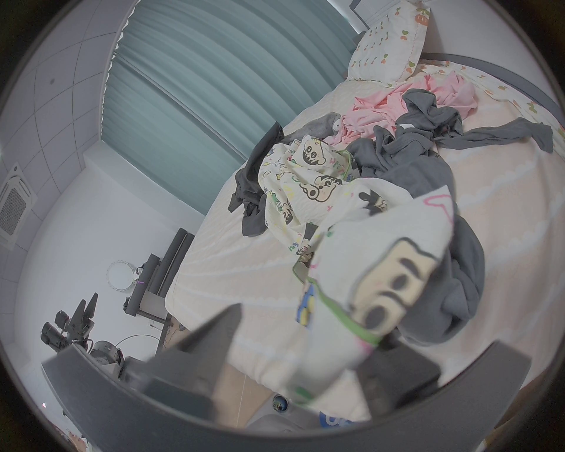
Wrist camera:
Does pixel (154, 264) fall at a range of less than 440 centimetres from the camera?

yep

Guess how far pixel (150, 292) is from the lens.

175.3 centimetres

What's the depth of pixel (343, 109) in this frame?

48.1 centimetres

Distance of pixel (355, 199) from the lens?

12.9 centimetres

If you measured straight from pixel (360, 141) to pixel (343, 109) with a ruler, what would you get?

42.1 centimetres

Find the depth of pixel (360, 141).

22.1 centimetres

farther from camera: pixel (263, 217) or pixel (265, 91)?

pixel (265, 91)

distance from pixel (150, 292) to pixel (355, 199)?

282.3 centimetres

